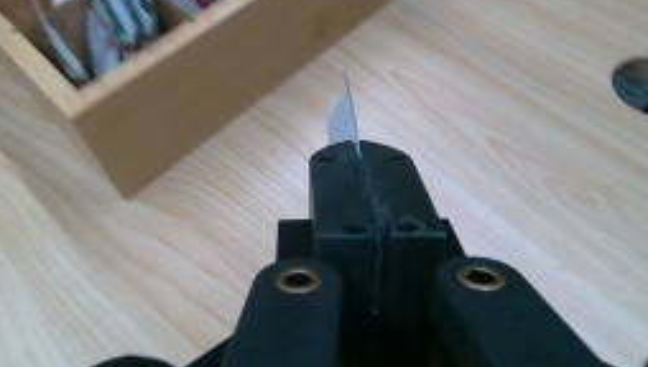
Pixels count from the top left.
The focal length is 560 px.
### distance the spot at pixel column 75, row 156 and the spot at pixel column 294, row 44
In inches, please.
Approximately 5.9 in.

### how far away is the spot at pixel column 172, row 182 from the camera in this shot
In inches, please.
Maybe 12.6 in.

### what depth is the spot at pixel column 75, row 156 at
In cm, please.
33.4 cm, roughly.

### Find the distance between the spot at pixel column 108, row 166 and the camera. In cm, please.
About 28.7 cm.

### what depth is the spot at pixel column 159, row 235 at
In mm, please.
Approximately 301 mm.

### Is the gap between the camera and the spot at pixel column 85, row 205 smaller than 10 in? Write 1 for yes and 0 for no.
0

